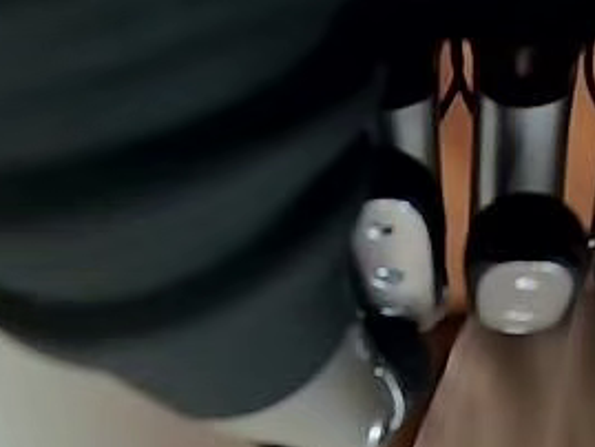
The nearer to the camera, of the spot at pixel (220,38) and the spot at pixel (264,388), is the spot at pixel (220,38).
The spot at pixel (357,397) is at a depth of 0.098 meters.
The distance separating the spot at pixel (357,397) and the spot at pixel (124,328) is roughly 0.039 meters.
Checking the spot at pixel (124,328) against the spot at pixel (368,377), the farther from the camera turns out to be the spot at pixel (368,377).
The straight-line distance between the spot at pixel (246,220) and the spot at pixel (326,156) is 0.010 meters.
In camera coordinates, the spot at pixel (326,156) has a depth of 0.068 meters.
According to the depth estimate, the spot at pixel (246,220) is 0.067 meters from the camera.
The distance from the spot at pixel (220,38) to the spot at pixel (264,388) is 0.046 meters.
